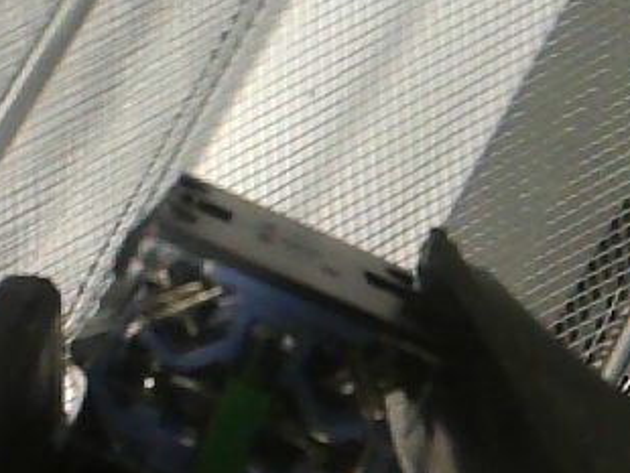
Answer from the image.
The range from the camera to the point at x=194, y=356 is 0.110 metres.
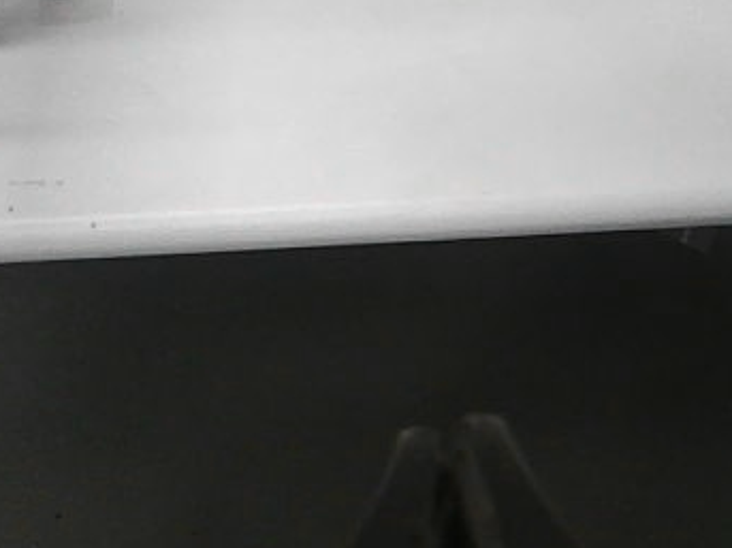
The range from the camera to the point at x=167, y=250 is 0.409 metres.
